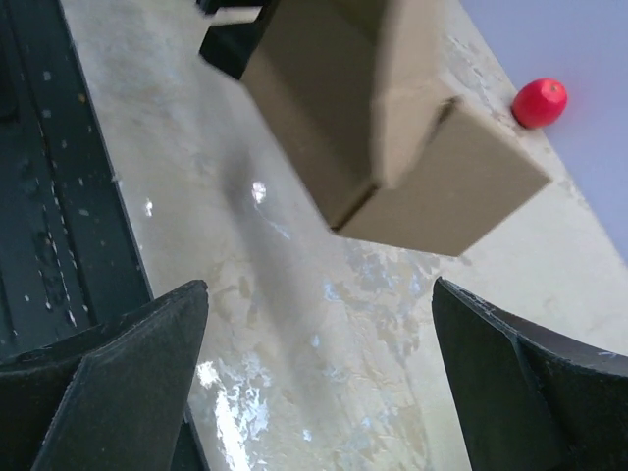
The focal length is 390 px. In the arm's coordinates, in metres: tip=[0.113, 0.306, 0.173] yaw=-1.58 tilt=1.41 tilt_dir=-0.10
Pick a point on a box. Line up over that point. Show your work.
Box: at (402, 166)
Going straight down, the gripper lands at: (216, 366)
Gap right in the image ≈ -0.004 m
Gap up in the image ≈ 0.012 m
Image right, in the arm's axes = (cos(yaw), sin(yaw)) = (cos(-1.58), sin(-1.58)) = (-0.009, -1.000)
Image up, in the arm's axes = (-sin(yaw), cos(yaw)) = (1.000, -0.009)
Move = gap right * image right + gap up * image up = -0.004 * (-0.009, -1.000) + 0.012 * (1.000, -0.009) = (0.012, 0.004) m
Target = tip + move = (0.113, 0.306) + (0.012, 0.004) = (0.125, 0.310) m
Distance to move = sqrt(0.012^2 + 0.004^2) = 0.013 m
Lined up already (within 0.02 m)? 0.013 < 0.02, so yes
